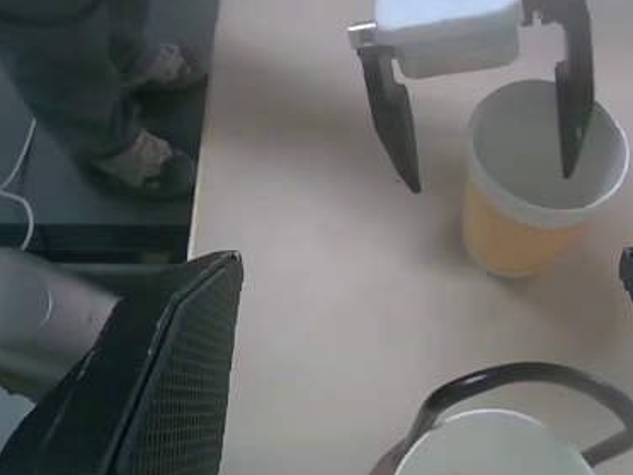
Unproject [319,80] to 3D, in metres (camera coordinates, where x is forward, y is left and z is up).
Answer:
(0.406, -0.002, 0.095)

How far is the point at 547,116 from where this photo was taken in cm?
29.3

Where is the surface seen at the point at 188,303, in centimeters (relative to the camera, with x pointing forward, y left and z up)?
(8.1, 1.5, -0.8)

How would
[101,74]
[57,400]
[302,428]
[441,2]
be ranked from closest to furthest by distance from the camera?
[57,400] → [441,2] → [302,428] → [101,74]

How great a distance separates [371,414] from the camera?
0.315 metres

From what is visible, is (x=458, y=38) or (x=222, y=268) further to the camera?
(x=458, y=38)

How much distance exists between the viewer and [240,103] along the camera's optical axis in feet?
1.314

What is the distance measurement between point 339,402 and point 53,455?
0.869 ft

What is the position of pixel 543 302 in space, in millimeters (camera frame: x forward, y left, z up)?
(336, -116, -33)

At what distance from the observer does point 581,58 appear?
256 millimetres

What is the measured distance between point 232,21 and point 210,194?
5.17 inches

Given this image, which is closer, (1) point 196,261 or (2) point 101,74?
(1) point 196,261

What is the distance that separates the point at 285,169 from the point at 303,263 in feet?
0.192

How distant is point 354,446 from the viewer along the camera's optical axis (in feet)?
1.013

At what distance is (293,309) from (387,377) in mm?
58

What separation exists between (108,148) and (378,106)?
95.0 cm

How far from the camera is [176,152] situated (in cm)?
125.6

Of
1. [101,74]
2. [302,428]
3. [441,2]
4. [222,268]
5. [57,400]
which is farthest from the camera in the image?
[101,74]

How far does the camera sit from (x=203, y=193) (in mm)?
372

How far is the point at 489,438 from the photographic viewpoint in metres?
0.240

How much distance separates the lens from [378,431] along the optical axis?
0.312 m

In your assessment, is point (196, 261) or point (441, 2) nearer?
point (196, 261)

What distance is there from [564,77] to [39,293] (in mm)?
333
